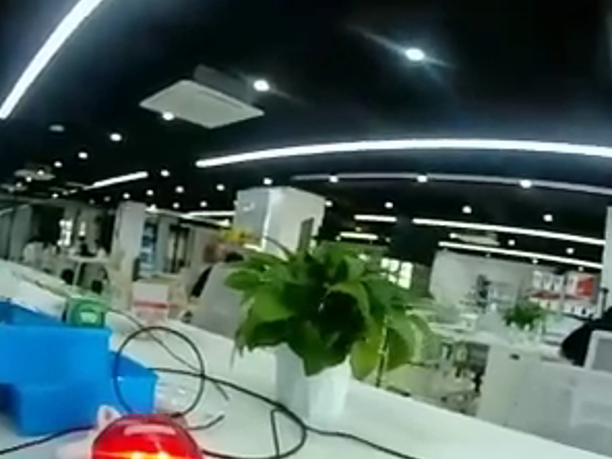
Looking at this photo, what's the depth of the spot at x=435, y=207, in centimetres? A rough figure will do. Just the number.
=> 507
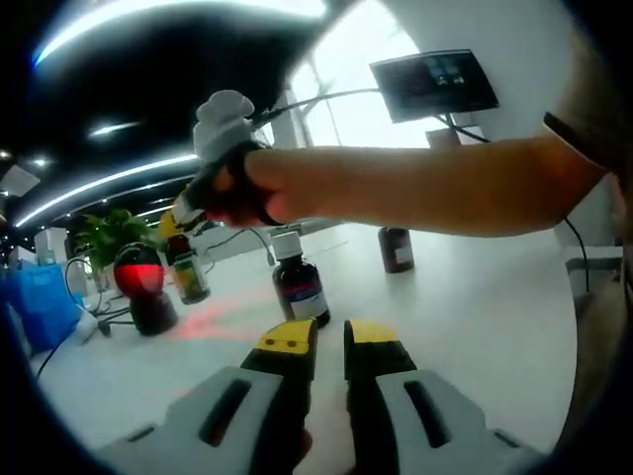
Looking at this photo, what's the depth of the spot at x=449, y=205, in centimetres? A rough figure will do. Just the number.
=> 12
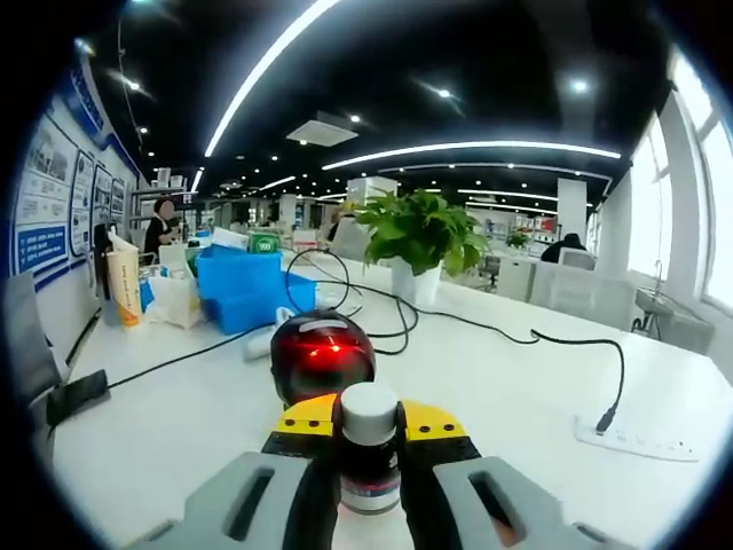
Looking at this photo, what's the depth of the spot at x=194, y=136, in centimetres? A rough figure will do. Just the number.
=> 300
